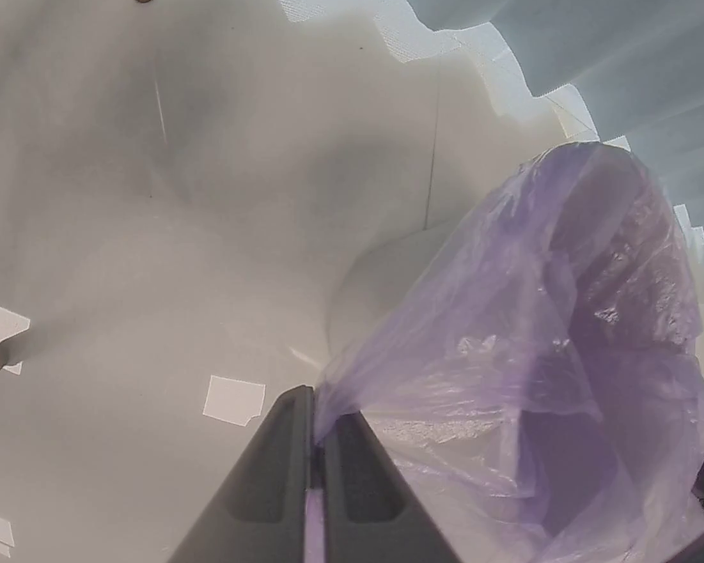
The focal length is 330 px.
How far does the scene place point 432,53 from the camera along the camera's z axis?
40.6cm

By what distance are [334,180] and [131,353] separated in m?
0.27

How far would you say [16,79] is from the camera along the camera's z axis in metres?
0.20

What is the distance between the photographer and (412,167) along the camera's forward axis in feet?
1.25

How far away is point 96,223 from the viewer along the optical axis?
24.9 cm

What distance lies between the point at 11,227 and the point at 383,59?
470 millimetres

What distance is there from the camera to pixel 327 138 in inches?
13.33

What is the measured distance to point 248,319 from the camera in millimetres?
308

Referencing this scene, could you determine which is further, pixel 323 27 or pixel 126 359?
pixel 323 27

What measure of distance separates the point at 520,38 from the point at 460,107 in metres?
0.16

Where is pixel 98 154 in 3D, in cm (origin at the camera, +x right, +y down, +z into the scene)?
(-24.2, -11.4, 24.6)

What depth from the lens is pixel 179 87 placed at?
274mm

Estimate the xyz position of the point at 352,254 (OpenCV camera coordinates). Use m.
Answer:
(0.001, -0.028, 0.350)

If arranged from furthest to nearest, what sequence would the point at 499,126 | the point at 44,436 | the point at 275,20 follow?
the point at 499,126, the point at 275,20, the point at 44,436

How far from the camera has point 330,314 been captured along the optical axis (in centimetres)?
34.0

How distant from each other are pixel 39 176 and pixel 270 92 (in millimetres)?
257

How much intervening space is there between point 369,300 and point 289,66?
279 mm

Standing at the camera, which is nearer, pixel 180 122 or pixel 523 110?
pixel 180 122

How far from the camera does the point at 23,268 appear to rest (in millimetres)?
221

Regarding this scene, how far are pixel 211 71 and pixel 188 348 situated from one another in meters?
0.29

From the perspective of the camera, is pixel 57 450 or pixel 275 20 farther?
pixel 275 20

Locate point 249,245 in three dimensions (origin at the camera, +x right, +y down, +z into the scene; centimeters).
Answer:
(-9.8, -3.3, 30.7)

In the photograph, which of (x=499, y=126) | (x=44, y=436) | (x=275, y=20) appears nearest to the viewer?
(x=44, y=436)
